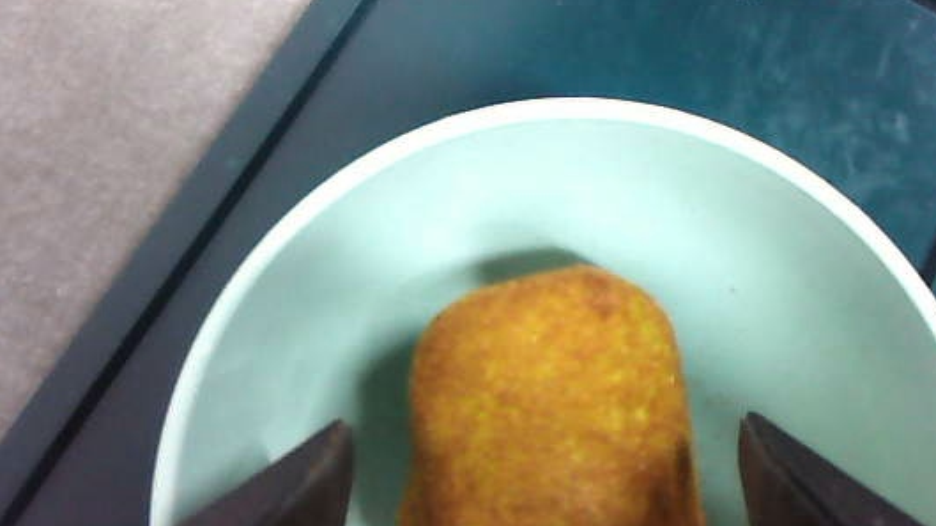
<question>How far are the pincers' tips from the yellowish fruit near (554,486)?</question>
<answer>0.8 centimetres</answer>
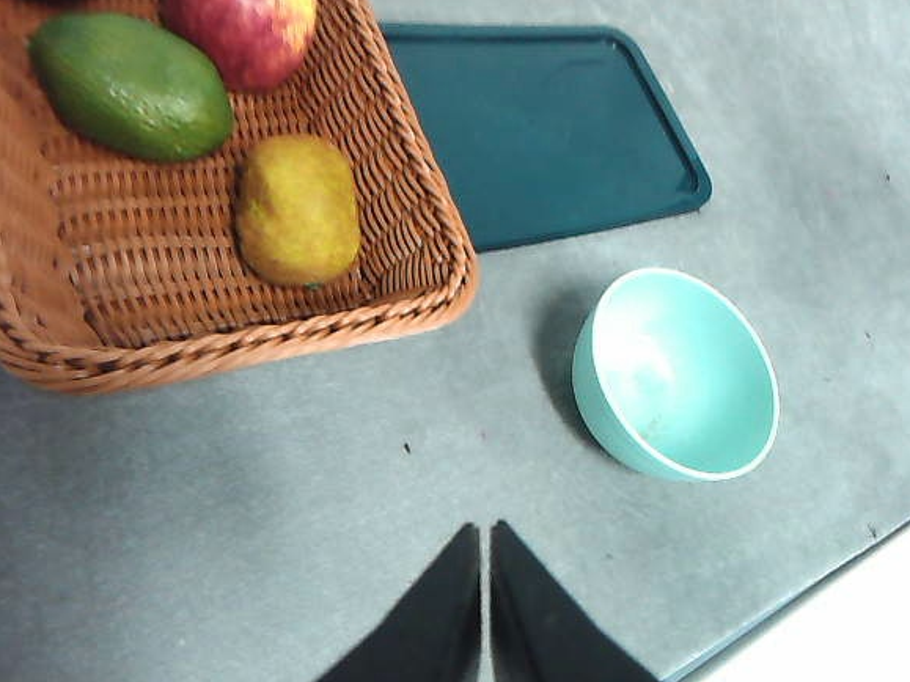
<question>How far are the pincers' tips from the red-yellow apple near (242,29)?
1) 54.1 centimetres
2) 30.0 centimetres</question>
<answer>2</answer>
